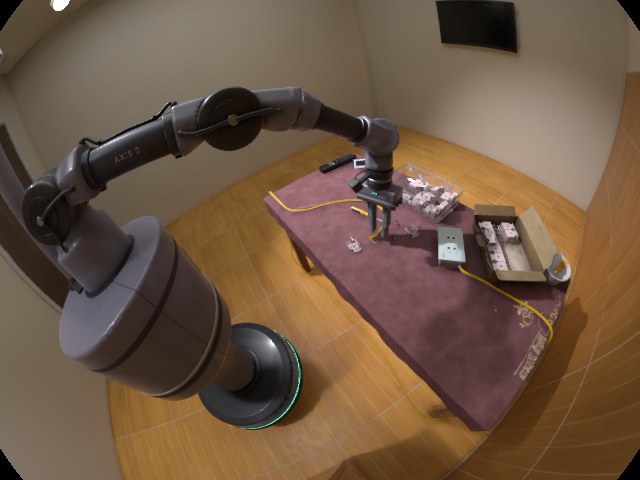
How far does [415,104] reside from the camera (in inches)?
85.21

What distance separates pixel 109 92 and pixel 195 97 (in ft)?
2.852

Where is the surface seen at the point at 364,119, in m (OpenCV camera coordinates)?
(0.089, -0.241, 0.412)

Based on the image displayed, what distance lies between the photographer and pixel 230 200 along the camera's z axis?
2090 millimetres

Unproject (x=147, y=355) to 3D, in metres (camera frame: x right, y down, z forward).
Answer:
(-0.269, 0.180, 0.256)

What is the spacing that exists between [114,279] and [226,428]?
0.917 metres

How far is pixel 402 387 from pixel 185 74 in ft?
8.806

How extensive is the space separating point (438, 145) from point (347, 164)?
5.424 feet

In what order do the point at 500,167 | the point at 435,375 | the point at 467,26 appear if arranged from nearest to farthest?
the point at 435,375 < the point at 467,26 < the point at 500,167

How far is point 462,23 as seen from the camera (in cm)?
104.4

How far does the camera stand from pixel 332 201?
83.2 cm

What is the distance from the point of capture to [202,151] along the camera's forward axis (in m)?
1.956

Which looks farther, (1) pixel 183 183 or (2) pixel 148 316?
(1) pixel 183 183

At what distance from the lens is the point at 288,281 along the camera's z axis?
1.273 metres

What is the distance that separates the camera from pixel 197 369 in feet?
1.131

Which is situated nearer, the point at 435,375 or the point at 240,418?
the point at 435,375

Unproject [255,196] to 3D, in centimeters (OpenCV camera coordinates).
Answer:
(-58.9, -39.7, 202.2)

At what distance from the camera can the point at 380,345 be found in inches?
35.93

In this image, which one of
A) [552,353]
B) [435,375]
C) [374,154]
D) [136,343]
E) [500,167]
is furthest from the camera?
[500,167]

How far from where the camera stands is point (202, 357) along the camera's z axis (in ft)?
1.170

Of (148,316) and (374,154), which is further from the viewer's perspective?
(374,154)

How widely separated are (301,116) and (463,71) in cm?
220.8

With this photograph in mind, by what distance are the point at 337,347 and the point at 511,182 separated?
1.893 meters
